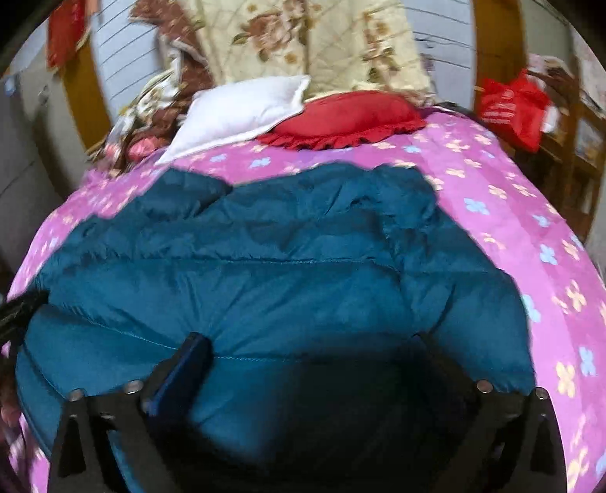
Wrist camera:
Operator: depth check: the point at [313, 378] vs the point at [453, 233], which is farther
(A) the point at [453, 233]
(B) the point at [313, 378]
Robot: A
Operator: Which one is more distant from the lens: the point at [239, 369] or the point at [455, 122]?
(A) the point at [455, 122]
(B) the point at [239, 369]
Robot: A
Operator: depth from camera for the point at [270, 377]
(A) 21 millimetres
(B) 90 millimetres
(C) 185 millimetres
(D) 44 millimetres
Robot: B
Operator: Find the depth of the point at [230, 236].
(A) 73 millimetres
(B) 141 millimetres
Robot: B
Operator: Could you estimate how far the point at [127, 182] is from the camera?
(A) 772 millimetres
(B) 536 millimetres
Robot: B
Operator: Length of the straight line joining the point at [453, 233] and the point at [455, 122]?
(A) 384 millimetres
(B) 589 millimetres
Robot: B
